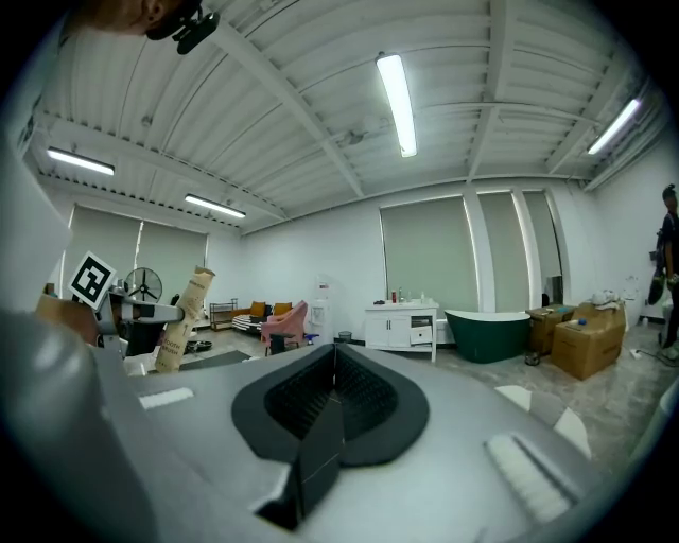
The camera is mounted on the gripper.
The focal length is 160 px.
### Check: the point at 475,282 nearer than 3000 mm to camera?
yes

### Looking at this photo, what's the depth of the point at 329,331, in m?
about 2.62 m

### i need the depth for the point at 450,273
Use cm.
about 220 cm

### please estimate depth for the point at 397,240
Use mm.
about 2598 mm

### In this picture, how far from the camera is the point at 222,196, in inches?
about 89 in

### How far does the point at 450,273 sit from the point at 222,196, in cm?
about 394 cm

